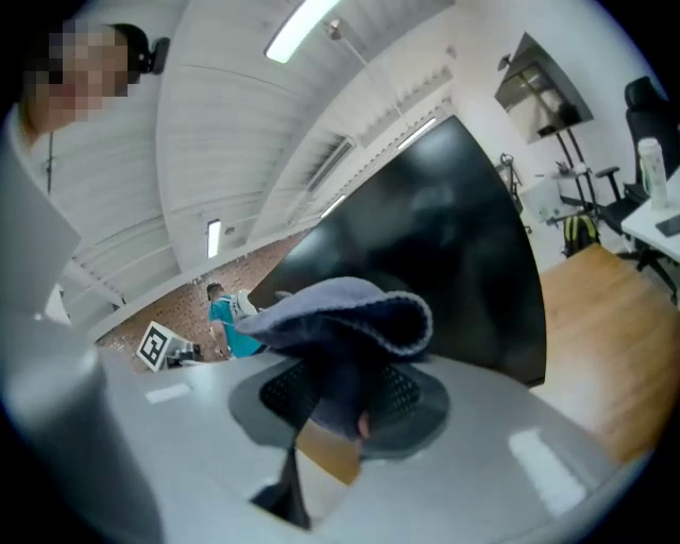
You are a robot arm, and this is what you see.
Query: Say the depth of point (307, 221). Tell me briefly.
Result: I'd say 17.6 ft.
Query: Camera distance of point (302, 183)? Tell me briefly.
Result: The camera is 10.8 ft from point (302, 183).
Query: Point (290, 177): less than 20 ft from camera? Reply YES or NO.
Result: YES
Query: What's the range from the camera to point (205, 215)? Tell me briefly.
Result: Maybe 6.8 ft.
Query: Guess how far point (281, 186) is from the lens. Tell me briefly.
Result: Point (281, 186) sits about 9.5 ft away.
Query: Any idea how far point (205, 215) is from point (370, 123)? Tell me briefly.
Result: It comes to 11.2 ft.
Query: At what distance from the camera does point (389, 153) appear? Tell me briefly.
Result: It's 13.1 ft away.
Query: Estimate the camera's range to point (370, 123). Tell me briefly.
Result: Maybe 8.1 ft.
